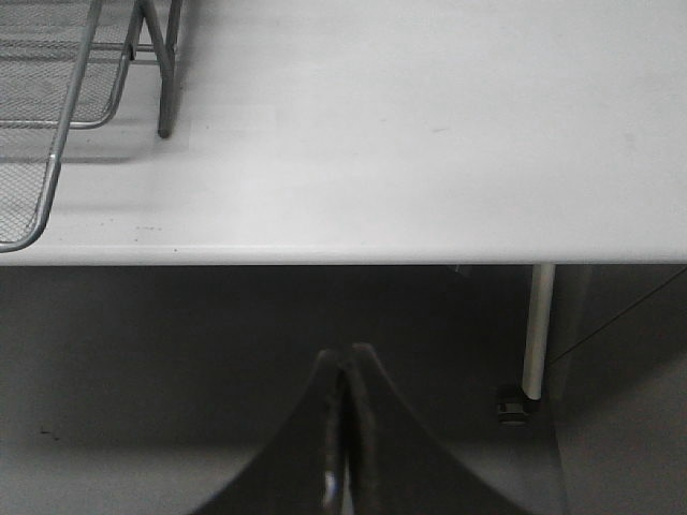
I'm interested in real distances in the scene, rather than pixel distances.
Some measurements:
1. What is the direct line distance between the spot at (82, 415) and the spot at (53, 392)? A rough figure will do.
80 millimetres.
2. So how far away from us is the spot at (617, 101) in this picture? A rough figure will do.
487 millimetres.
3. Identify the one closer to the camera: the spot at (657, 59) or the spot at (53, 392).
The spot at (657, 59).
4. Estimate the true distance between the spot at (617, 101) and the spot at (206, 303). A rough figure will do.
874 millimetres.
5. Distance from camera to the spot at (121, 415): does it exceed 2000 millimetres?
No.
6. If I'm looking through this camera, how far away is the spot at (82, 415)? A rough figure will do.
1023 millimetres.
